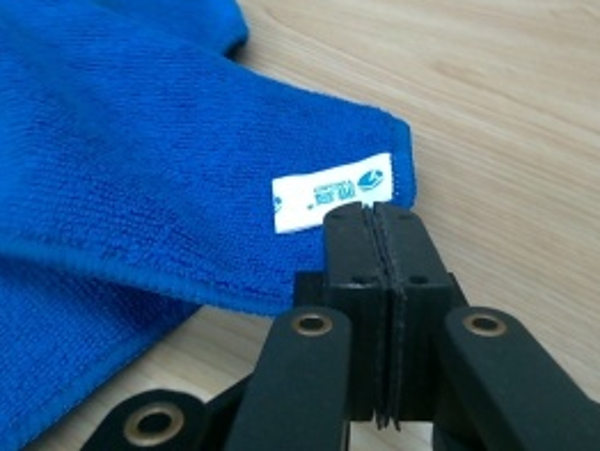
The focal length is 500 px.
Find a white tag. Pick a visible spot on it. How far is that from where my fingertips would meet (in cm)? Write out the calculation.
Where the fingertips would meet: pixel (363, 241), depth ≈ 11.2 cm
White tag: pixel (310, 195), depth ≈ 13.4 cm
Ahead = object depth - fingertip depth = 13.4 - 11.2 = 2.2 cm
Right of the fingertips ≈ -1.3 cm
Down from the fingertips ≈ -1.1 cm
Distance = sqrt(ahead^2 + right^2 + down^2) = sqrt(2.2^2 + (-1.3)^2 + (-1.1)^2) = 2.8 cm
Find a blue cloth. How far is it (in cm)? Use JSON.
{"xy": [67, 147], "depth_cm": 13.5}
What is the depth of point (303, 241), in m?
0.13
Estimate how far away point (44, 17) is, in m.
0.18
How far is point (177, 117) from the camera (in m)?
0.16
